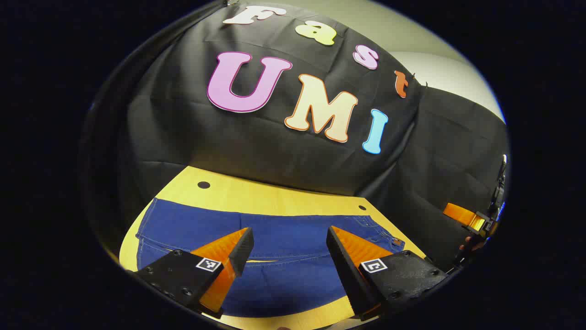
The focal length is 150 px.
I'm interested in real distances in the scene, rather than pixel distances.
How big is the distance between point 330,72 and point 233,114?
46.3 cm

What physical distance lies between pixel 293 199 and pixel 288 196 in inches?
0.98

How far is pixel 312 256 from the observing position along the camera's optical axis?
0.992 feet

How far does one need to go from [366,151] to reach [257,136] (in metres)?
0.53

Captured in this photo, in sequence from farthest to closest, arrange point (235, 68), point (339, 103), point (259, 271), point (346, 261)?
point (339, 103), point (235, 68), point (259, 271), point (346, 261)

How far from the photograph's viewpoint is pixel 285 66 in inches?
17.56

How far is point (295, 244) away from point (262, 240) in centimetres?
8.8

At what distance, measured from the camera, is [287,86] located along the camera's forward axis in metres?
0.49

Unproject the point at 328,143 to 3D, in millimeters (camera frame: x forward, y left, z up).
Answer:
(640, -163, 130)

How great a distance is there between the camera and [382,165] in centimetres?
70.1

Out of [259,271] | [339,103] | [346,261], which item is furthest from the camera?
[339,103]

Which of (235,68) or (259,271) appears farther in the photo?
(235,68)

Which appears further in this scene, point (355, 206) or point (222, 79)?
point (355, 206)

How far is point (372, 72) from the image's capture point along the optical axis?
1.708 ft

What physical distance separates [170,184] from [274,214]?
1.321ft

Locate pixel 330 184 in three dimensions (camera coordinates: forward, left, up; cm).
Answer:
(74.3, -19.5, -9.4)

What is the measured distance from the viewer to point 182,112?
431 mm

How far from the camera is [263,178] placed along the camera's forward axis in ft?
2.19

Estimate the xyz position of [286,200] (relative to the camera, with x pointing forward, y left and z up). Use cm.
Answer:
(58.8, 2.7, -15.1)

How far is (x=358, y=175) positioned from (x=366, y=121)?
0.33 meters

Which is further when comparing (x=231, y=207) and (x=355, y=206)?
(x=355, y=206)

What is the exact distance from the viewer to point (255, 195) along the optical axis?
556 millimetres

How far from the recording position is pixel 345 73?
51.0 centimetres
